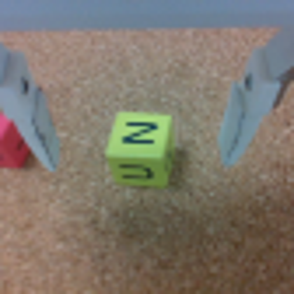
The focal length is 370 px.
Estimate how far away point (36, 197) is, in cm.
24.0
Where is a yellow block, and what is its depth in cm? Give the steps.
Location: (141, 148)
Edges: (140, 113), (140, 183)
Span in pixels = 183 - 113 = 70 px
Real span ~ 4.3 cm
Distance = focal length * real span / span in pixels = 370 * 4.3 / 70 = 22.7 cm
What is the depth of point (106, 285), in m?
0.202
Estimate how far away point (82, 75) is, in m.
0.307
